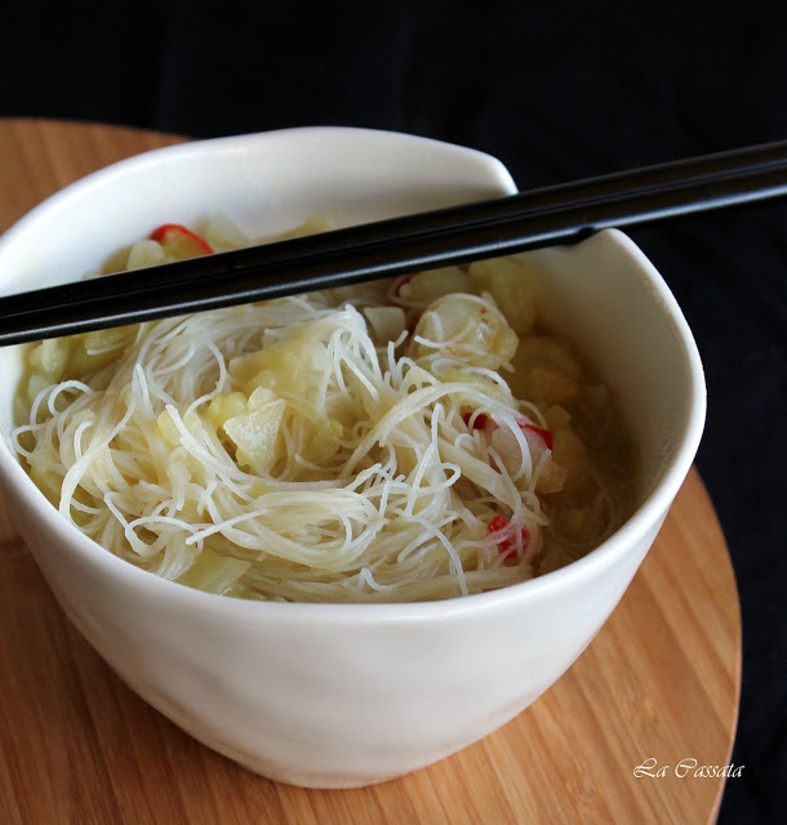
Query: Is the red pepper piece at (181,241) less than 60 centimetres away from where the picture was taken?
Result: yes
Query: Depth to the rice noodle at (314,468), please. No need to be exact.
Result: 28 centimetres
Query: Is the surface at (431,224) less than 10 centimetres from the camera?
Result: no
